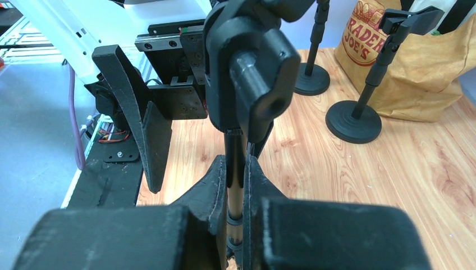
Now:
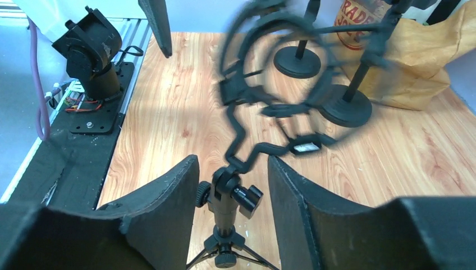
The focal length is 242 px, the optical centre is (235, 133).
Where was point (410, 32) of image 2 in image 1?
[418, 45]
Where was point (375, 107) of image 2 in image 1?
[386, 121]
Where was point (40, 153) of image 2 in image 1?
[81, 182]
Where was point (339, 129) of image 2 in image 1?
[349, 146]
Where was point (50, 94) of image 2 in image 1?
[85, 126]
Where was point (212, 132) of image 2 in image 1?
hidden
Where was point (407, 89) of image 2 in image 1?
[416, 103]
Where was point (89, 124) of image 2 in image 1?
[119, 153]
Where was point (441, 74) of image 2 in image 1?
[451, 88]
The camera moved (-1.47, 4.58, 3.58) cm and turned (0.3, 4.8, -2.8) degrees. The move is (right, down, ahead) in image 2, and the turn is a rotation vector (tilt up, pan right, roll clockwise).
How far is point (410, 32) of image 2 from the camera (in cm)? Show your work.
In image 1: (418, 45)
Lens distortion: small
Corrected for the turn = (418, 45) rotated by (-0.3, -4.8, 2.8) degrees = (391, 59)
Parallax in y = 59 - 32 = 27 px
Pixels from centre = 59 - 133 = -74 px
Depth = (focal length * move down - pixels from centre * move ahead) / parallax = (242 * 4.58 - (-74) * 3.58) / 27 = (1108.36 - (-264.92)) / 27 = 1373.28 / 27 = 50.9 cm
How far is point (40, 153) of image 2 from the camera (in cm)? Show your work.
In image 1: (81, 182)
Lens distortion: small
Corrected for the turn = (81, 182) rotated by (-0.3, -4.8, 2.8) degrees = (48, 178)
Parallax in y = 178 - 153 = 25 px
Pixels from centre = 178 - 133 = 45 px
Depth = (focal length * move down - pixels from centre * move ahead) / parallax = (242 * 4.58 - 45 * 3.58) / 25 = (1108.36 - 161.1) / 25 = 947.26 / 25 = 37.9 cm
